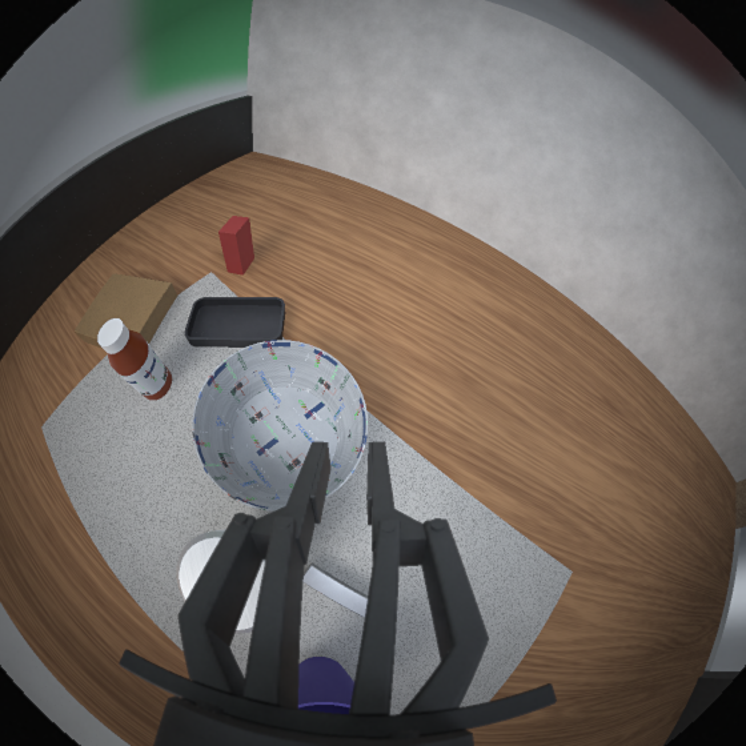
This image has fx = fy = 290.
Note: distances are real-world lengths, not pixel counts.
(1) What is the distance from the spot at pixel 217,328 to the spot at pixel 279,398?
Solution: 12 centimeters.
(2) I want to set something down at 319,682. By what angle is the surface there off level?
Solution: 83°.
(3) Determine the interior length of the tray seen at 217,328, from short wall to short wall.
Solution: 11 centimeters.
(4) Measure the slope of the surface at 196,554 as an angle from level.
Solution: 1°.
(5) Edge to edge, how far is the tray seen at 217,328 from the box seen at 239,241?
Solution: 5 centimeters.
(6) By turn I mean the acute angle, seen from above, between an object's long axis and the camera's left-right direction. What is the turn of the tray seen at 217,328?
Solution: 4°.
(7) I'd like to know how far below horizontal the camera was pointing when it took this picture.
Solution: 61°.
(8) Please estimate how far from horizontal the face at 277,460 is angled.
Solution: 0°.
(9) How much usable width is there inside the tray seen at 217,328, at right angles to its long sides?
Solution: 6 centimeters.
